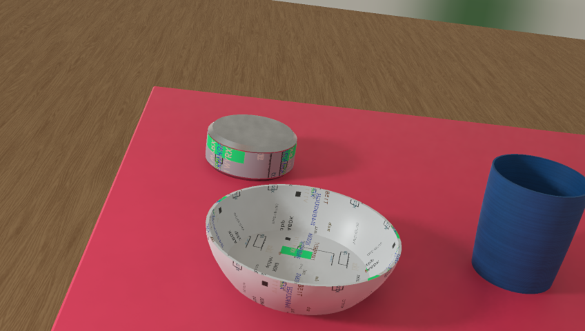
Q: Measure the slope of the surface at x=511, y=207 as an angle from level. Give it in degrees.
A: 88 degrees
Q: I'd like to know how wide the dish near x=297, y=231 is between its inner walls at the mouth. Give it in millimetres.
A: 138 millimeters
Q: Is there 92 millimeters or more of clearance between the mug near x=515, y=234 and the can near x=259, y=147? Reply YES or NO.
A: YES
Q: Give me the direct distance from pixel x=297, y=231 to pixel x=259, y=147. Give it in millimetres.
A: 99 millimeters
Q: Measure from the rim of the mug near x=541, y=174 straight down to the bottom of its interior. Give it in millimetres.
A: 80 millimeters
